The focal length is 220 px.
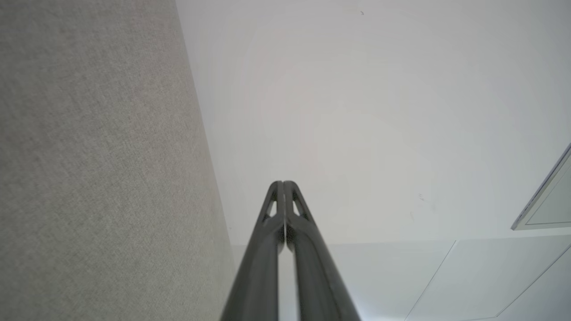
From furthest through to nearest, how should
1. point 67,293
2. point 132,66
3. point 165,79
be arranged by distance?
1. point 165,79
2. point 132,66
3. point 67,293

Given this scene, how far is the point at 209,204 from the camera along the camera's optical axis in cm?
38.4

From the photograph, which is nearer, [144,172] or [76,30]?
[76,30]

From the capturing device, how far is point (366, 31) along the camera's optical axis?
43.7 cm

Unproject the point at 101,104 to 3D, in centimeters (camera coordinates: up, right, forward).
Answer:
(4.8, -14.0, 16.0)

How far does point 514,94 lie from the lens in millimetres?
478

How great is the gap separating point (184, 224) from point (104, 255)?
0.395 feet

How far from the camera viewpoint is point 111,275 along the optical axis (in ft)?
0.541

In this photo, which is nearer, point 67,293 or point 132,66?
point 67,293

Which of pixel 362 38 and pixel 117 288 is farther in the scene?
pixel 362 38

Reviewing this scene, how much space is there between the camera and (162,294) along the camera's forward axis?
22.7 centimetres

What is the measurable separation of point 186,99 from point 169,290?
0.249 m

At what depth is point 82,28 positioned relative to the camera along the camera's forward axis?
5.67 inches

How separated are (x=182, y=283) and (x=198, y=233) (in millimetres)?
74

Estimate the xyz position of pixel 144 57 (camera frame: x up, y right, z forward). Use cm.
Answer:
(11.2, -14.2, 21.4)

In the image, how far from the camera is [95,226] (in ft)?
0.502

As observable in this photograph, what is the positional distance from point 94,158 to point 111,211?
44 mm

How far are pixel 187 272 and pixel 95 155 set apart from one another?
7.67 inches

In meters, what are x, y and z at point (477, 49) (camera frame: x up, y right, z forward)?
(0.251, 0.401, 0.438)

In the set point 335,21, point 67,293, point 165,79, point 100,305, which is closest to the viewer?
point 67,293

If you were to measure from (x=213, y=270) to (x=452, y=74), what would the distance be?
0.630m

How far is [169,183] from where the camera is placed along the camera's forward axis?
0.816 ft

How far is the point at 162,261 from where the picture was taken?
9.00 inches
